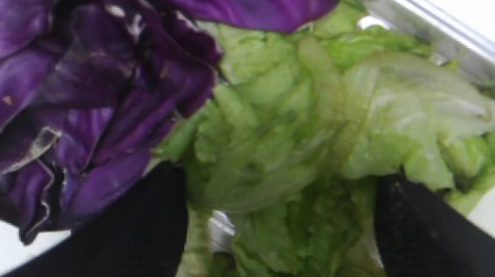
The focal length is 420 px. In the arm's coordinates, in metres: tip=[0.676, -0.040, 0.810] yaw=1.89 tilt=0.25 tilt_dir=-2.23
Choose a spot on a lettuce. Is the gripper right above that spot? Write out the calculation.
Lettuce: pixel (350, 134)
Where the gripper would land: (282, 189)
Error right in the image ≈ 0.019 m
Error up in the image ≈ 0.018 m
Image right, in the arm's axes = (cos(yaw), sin(yaw)) = (cos(1.89), sin(1.89)) = (-0.314, 0.949)
Image up, in the arm's axes = (-sin(yaw), cos(yaw)) = (-0.949, -0.314)
Move = error right × image right + error up × image up = 0.019 × (-0.314, 0.949) + 0.018 × (-0.949, -0.314) = (-0.023, 0.012) m
Target = tip + move = (0.676, -0.040) + (-0.023, 0.012) = (0.653, -0.028) m
Distance to move = √((-0.023)² + 0.012²) = 0.026 m
Lined up (within 0.02 m)? 0.026 ≥ 0.02, so no
